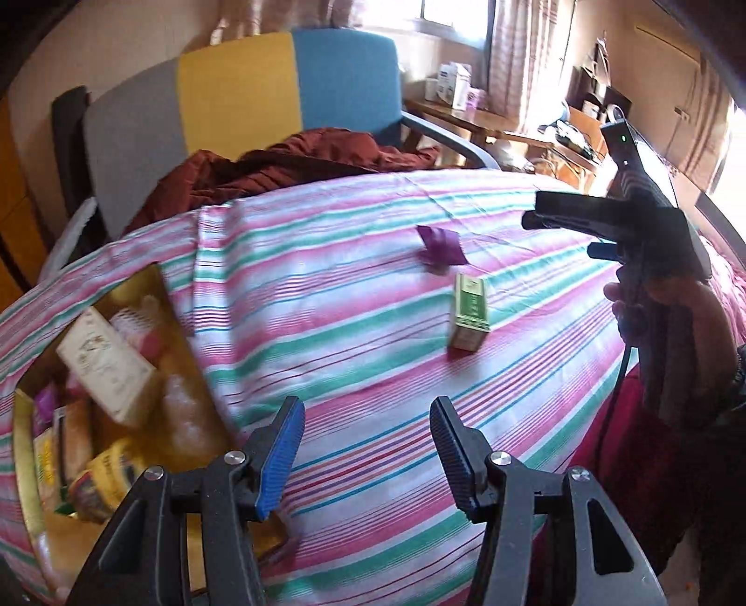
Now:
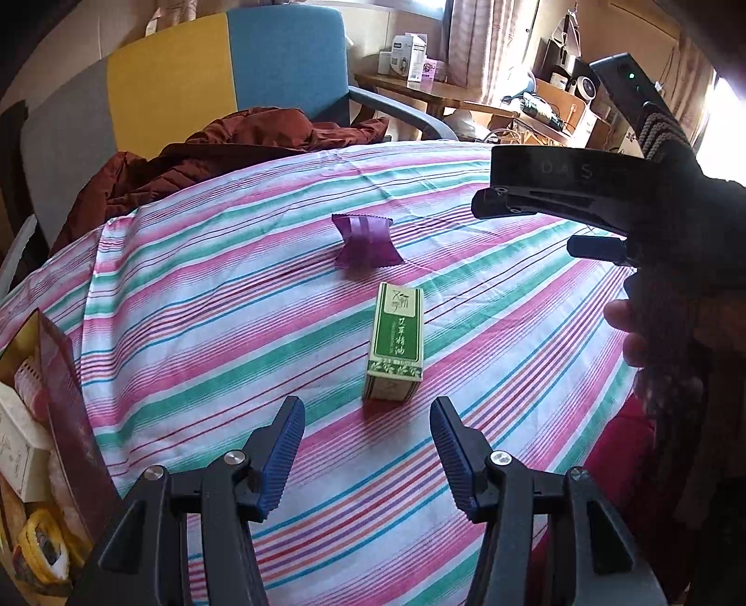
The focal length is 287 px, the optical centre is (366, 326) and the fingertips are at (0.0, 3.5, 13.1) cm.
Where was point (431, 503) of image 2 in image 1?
[495, 419]
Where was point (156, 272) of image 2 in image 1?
[272, 252]
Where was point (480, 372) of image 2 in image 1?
[522, 341]
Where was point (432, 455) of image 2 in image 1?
[494, 388]
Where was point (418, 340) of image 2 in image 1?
[485, 309]
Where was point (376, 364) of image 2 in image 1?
[461, 319]
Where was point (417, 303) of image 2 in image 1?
[482, 288]
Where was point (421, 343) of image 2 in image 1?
[487, 311]
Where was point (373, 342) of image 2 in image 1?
[457, 308]
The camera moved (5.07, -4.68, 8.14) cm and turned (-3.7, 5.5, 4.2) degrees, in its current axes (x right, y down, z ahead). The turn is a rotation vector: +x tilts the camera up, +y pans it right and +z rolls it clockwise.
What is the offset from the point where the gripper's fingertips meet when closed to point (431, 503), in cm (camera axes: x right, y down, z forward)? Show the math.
Match in image 1: (495, 419)
Lens distortion: too large to triangulate
Depth by eye ≈ 13.9 cm
Right of the camera ≈ 3.7 cm
Down from the camera ≈ 10.1 cm
Offset = (right, down, depth) − fingertips = (3.7, 10.1, 13.9) − (0.0, 3.5, 13.1) = (3.7, 6.6, 0.8) cm
Between the fingers? no
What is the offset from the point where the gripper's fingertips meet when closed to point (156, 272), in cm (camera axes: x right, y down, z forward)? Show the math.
Match in image 1: (272, 252)
Lens distortion: too large to triangulate
Depth by eye ≈ 21.5 cm
Right of the camera ≈ -19.8 cm
Down from the camera ≈ -5.0 cm
Offset = (right, down, depth) − fingertips = (-19.8, -5.0, 21.5) − (0.0, 3.5, 13.1) = (-19.8, -8.5, 8.4) cm
Between the fingers? no
